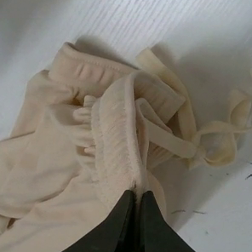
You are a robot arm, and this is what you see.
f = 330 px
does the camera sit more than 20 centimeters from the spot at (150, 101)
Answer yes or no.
yes
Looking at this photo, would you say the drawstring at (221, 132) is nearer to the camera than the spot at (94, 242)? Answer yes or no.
no
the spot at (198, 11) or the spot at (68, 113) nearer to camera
the spot at (198, 11)
